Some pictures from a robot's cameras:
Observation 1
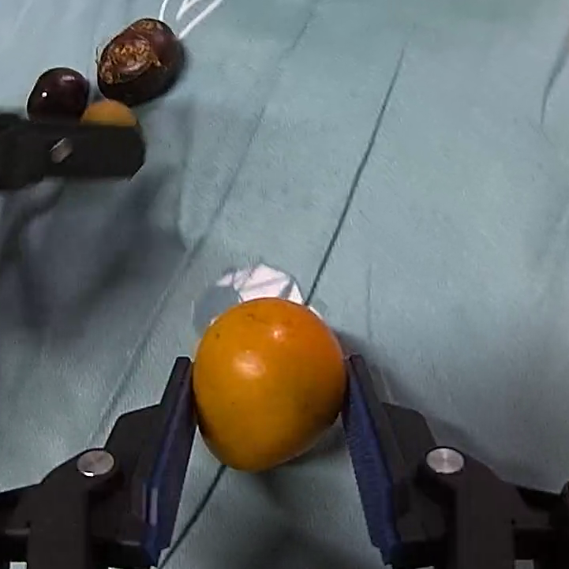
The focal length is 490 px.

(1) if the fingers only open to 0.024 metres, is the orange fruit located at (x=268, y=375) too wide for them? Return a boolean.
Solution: True
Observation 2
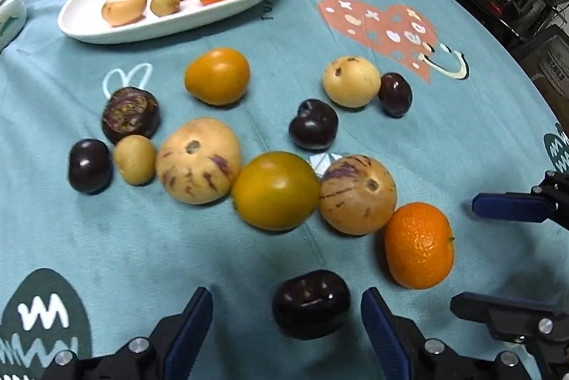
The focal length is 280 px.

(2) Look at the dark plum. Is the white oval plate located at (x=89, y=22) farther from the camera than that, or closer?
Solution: farther
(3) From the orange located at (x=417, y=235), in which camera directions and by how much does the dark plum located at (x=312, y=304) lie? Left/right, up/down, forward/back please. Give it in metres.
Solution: left: 0.050; down: 0.028; back: 0.008
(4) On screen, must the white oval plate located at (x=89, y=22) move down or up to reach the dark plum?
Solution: down
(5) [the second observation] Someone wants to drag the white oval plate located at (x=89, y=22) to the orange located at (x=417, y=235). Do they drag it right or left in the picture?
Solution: right
